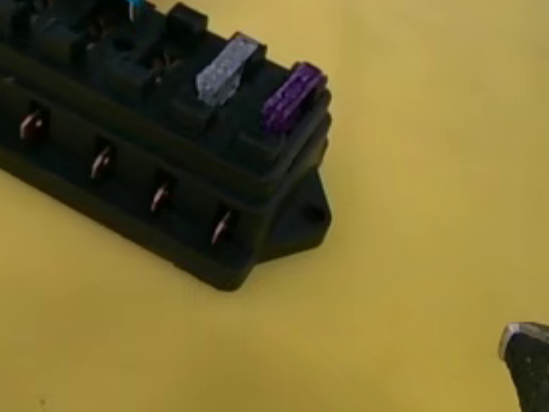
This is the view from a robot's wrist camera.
Distance, pixel (274, 155) to pixel (52, 75)?
a. 2.0 inches
b. 3.7 inches
c. 6.6 inches
a
Please tell me the depth of pixel (76, 15) as seen from the camera.
a. 4.1 inches
b. 7.0 inches
b
Which one is deeper in the image, pixel (320, 165) or pixel (142, 49)?
a. pixel (142, 49)
b. pixel (320, 165)
b
